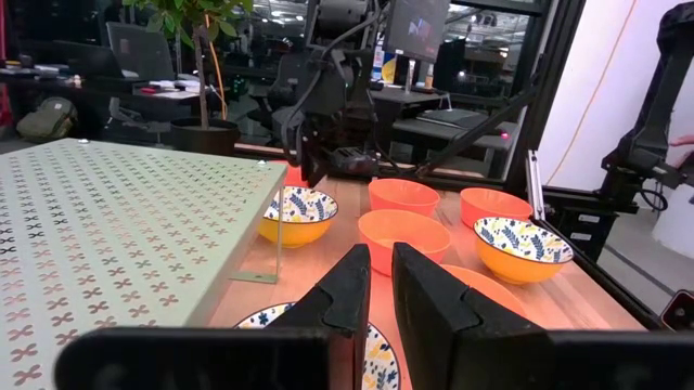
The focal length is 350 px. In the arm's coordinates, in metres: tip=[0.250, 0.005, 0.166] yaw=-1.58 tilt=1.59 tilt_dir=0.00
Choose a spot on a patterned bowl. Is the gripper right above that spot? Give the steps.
Patterned bowl: at (382, 369)
Spot straight below the gripper: (361, 369)
Offset right in the picture ≈ 0.029 m
Offset up in the picture ≈ 0.086 m
Picture right, in the arm's axes = (cos(yaw), sin(yaw)) = (cos(-1.58), sin(-1.58)) = (-0.009, -1.000)
Picture up, in the arm's axes = (-sin(yaw), cos(yaw)) = (1.000, -0.009)
Move = offset right × picture right + offset up × picture up = 0.029 × (-0.009, -1.000) + 0.086 × (1.000, -0.009) = (0.086, -0.030) m
Goal = tip + move = (0.250, 0.005) + (0.086, -0.030) = (0.336, -0.025) m
Length of the move = √(0.086² + (-0.030)²) = 0.091 m
Lined up (within 0.02 m)? 0.091 ≥ 0.02, so no
